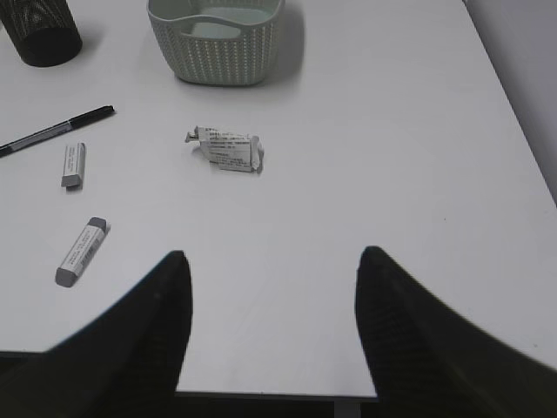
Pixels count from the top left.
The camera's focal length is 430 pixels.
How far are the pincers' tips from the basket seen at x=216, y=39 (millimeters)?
About 399 mm straight-line.
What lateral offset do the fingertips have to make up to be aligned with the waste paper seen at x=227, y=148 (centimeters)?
Looks like 4.3 cm left.
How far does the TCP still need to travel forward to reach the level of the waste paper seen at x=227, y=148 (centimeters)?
Approx. 30.8 cm.
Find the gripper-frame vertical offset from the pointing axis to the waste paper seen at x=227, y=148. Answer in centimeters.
Shift 6.3 cm down.
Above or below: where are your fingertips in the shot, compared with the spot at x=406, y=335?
In the shot, the fingertips are above the spot at x=406, y=335.
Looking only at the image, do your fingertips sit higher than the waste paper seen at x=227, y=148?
No.
